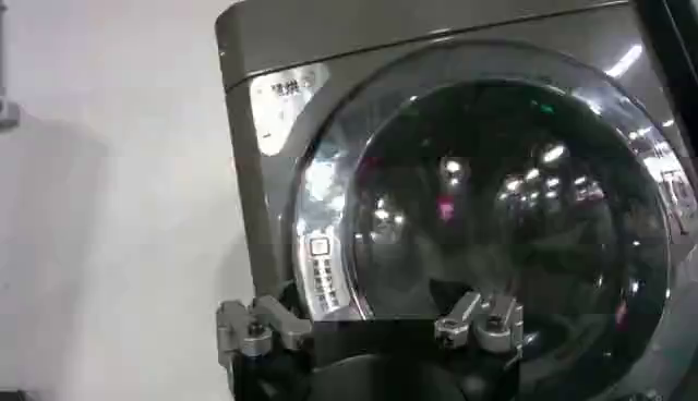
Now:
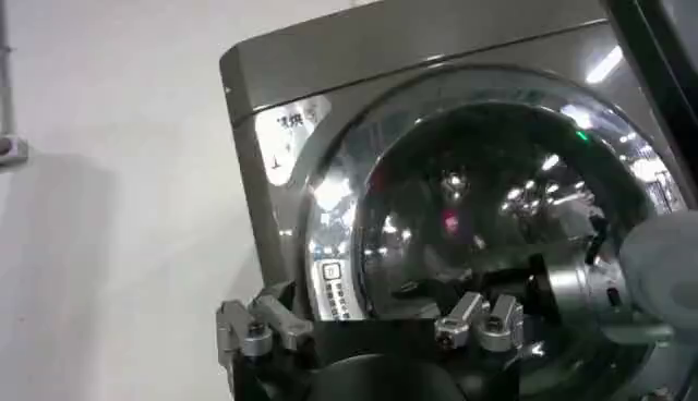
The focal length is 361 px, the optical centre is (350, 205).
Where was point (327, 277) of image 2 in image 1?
[314, 253]
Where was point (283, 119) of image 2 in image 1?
[278, 86]
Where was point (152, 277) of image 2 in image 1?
[141, 250]
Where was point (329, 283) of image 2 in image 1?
[316, 260]
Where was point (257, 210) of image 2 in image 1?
[246, 181]
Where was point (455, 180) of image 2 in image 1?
[454, 165]
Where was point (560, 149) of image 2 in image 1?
[568, 137]
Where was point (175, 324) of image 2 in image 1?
[162, 298]
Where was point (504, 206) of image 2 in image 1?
[502, 196]
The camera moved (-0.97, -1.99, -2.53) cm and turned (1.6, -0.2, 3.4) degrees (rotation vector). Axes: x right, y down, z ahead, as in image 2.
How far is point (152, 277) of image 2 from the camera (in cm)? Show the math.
Match in image 1: (141, 250)
Lens distortion: small
With the camera's turn undone = (141, 250) rotated by (-1.6, 0.2, -3.4) degrees = (145, 273)
Shift in x = 145 − 152 = -7 px, too small to triangulate
Estimated depth ≈ 123.4 cm
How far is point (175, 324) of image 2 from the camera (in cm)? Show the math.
Match in image 1: (162, 298)
Lens distortion: small
With the camera's turn undone = (162, 298) rotated by (-1.6, 0.2, -3.4) degrees = (168, 320)
Shift in x = 168 − 175 = -7 px, too small to triangulate
Estimated depth ≈ 119.6 cm
